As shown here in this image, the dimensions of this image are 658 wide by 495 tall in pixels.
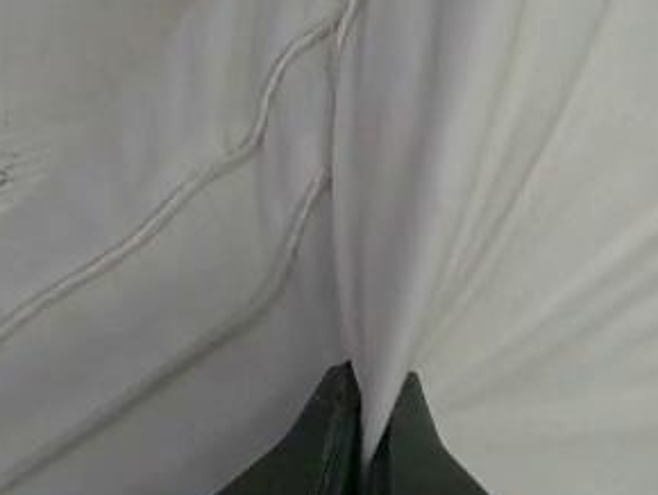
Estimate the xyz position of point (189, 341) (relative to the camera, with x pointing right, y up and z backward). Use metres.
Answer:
(-0.048, -0.033, -0.317)

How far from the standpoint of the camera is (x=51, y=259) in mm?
342

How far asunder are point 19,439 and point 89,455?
0.090 ft

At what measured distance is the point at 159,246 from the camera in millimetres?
322

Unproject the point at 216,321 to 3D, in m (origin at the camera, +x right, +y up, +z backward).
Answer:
(-0.038, -0.026, -0.313)

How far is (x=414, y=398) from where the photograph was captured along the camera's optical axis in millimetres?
127

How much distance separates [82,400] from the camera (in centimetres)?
32.7

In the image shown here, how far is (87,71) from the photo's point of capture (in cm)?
42.3

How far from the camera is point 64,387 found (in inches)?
13.02

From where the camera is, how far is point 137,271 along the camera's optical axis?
0.325m

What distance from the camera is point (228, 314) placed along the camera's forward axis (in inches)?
12.27

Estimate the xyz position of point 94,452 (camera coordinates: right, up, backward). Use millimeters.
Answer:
(-83, -74, -326)

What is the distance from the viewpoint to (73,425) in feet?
1.071
